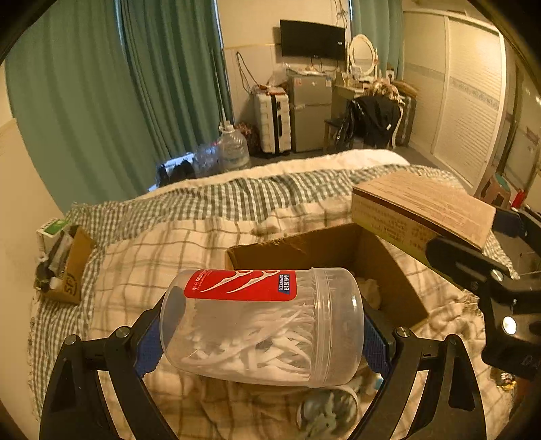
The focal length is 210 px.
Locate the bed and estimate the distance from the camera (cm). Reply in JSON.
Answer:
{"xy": [189, 233], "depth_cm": 39.1}

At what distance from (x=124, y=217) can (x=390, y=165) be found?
79.6 centimetres

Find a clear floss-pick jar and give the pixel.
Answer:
[264,328]

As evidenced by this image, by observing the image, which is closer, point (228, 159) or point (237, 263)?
point (237, 263)

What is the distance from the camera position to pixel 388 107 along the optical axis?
1.02 m

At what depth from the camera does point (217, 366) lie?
0.246ft

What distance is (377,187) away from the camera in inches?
5.06

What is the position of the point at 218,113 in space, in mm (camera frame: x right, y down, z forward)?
(-472, -1256, 1939)

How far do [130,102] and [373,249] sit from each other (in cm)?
213.4

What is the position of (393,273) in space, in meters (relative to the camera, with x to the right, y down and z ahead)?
(0.175, 0.057, 0.235)

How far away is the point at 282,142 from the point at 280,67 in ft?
2.80

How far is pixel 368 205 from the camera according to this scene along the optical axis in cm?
12.7

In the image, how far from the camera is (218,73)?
1.64 m

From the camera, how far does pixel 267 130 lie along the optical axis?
5.774 ft

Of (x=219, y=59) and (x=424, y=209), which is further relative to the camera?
(x=219, y=59)

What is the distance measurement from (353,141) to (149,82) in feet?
6.53

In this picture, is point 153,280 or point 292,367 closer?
point 292,367

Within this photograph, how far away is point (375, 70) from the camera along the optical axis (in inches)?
64.46

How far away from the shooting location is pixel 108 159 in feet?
3.45
